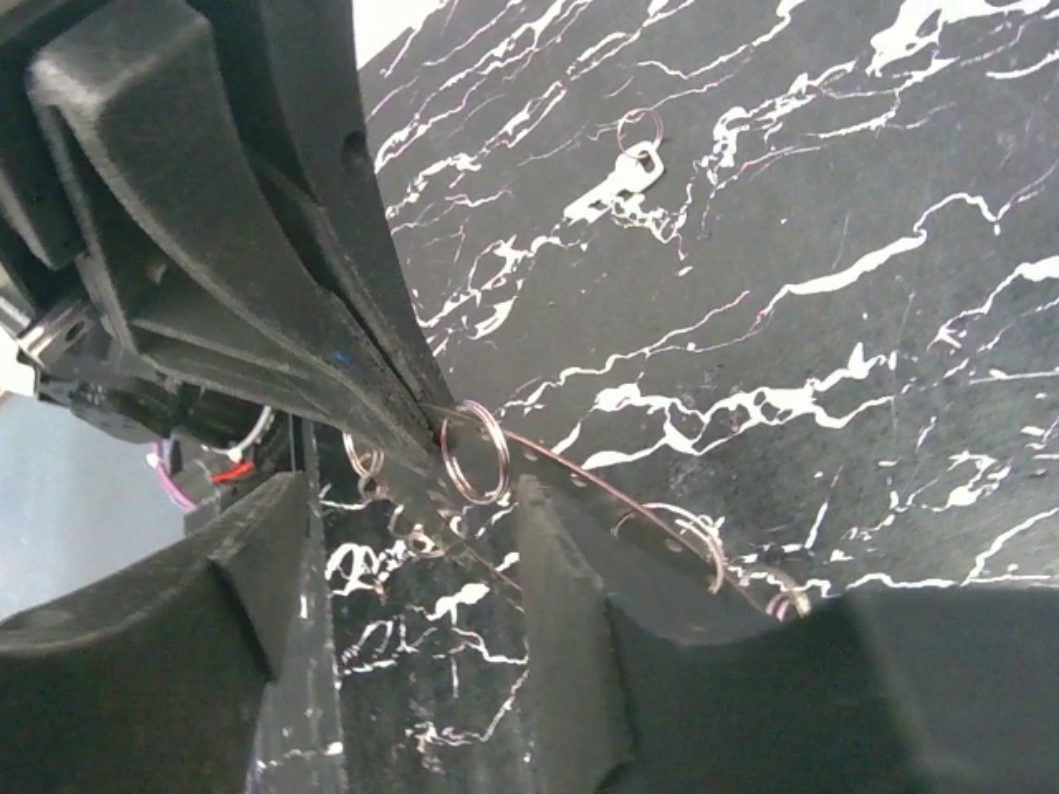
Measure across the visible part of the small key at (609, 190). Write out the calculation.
Actual span ~ 5.1 cm
Edges: (571, 221), (655, 154)
Apparent span = sqrt((655 - 571)**2 + (221 - 154)**2) = 107 px
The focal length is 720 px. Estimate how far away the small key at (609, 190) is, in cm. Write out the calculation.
Distance from the camera = focal length * actual span / apparent span = 720 * 5.1 / 107 = 34.3 cm
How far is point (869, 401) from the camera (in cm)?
25.5
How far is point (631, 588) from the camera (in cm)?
8.3
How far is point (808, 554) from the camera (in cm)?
25.1
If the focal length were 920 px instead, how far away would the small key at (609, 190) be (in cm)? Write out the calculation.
Distance from the camera = focal length * actual span / apparent span = 920 * 5.1 / 107 = 43.9 cm
